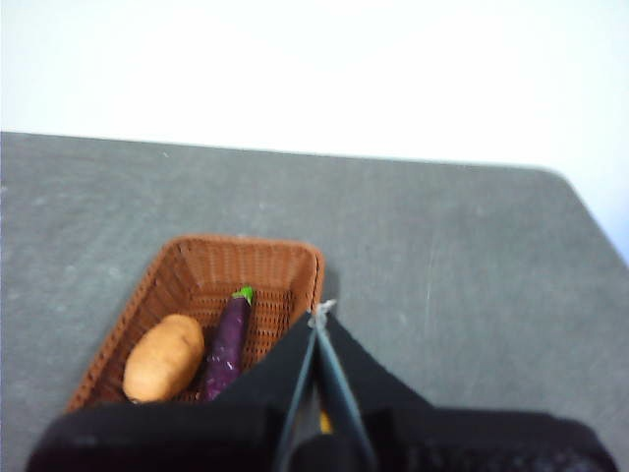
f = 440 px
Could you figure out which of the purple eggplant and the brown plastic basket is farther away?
brown plastic basket

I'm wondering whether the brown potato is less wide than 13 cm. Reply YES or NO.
YES

